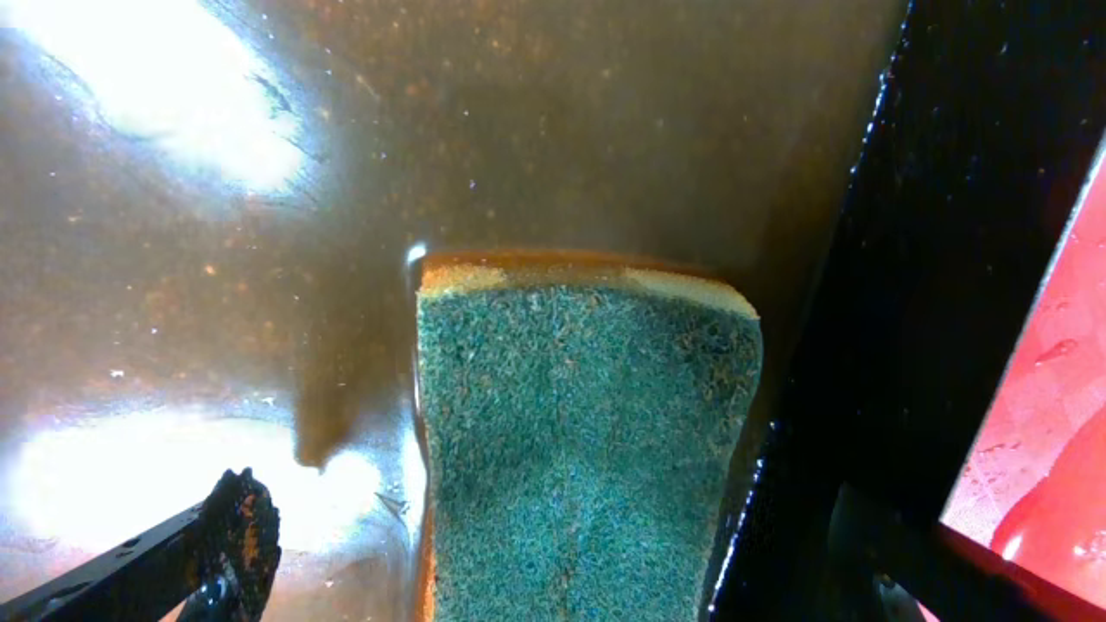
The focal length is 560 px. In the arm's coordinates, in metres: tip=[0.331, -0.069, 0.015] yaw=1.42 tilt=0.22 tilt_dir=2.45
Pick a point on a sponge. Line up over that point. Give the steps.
Sponge: pixel (590, 351)
Spot straight below the gripper: (542, 483)
Gap right in the picture ~ 0.008 m
Gap up in the picture ~ 0.026 m
Picture right, in the arm's axes = (cos(yaw), sin(yaw)) = (cos(1.42), sin(1.42)) = (0.150, 0.989)
Picture up, in the arm's axes = (-sin(yaw), cos(yaw)) = (-0.989, 0.150)
Move = gap right * picture right + gap up * picture up = 0.008 * (0.150, 0.989) + 0.026 * (-0.989, 0.150) = (-0.025, 0.012) m
Goal = tip + move = (0.331, -0.069) + (-0.025, 0.012) = (0.306, -0.057) m
Length of the move = sqrt((-0.025)**2 + 0.012**2) = 0.028 m
Lined up already (within 0.02 m)? 0.028 >= 0.02, so no
